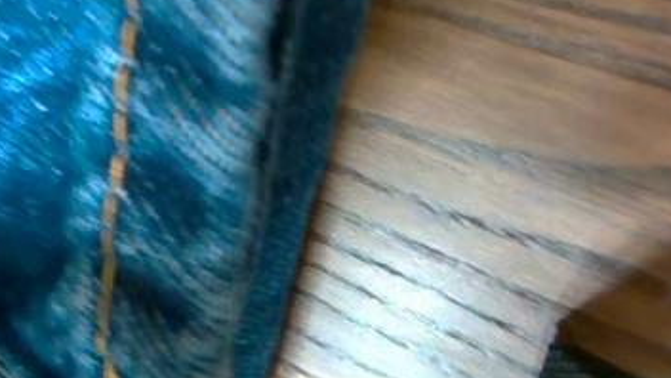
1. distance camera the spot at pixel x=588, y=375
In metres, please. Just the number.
0.090
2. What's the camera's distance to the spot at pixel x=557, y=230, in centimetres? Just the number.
10.4
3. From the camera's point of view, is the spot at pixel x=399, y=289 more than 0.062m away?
yes
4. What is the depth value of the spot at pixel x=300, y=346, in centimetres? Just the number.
13.3
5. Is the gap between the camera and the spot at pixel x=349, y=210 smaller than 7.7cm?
no
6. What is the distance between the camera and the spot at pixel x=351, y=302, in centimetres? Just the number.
12.4
